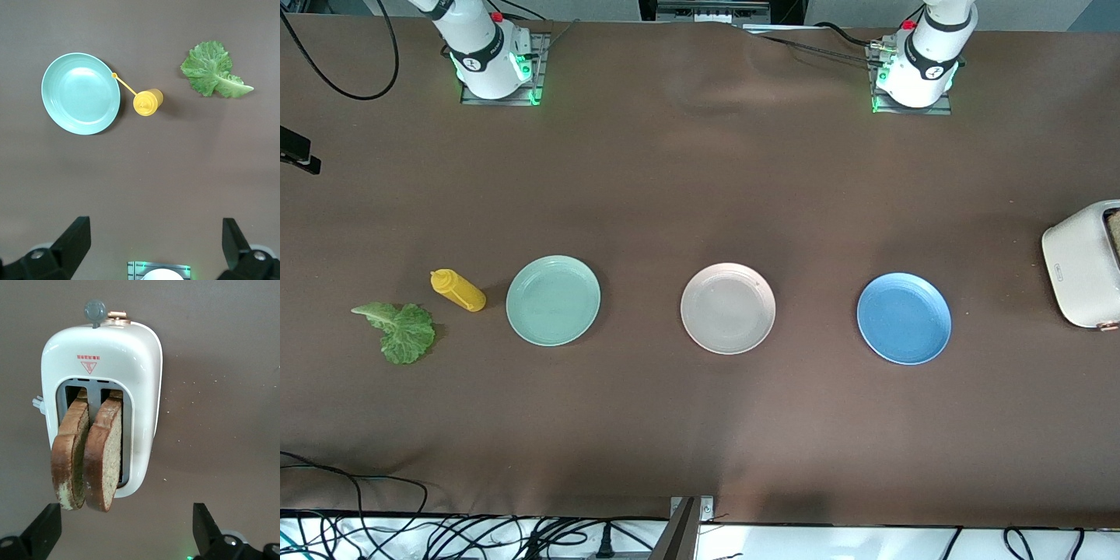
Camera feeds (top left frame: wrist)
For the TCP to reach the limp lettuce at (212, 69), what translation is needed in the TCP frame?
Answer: That's 10.6 centimeters right, 18.3 centimeters up and 38.6 centimeters forward.
